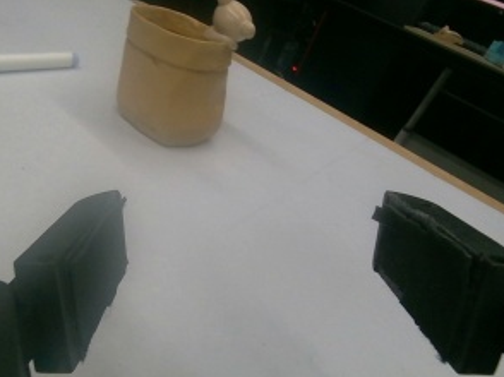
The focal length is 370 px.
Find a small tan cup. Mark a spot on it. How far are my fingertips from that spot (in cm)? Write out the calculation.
Where the fingertips would meet: at (249, 232), depth ≈ 11.2 cm
Small tan cup: at (172, 86), depth ≈ 24.8 cm
Ahead = object depth − fingertip depth = 24.8 − 11.2 = 13.6 cm
Right of the fingertips ≈ -4.1 cm
Down from the fingertips ≈ -8.7 cm
Total distance = √(ahead² + right² + down²) = √(13.6² + (-4.1)² + (-8.7)²) = 16.7 cm
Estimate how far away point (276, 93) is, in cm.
44.9
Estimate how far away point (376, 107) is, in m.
1.579
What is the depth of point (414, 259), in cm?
8.4
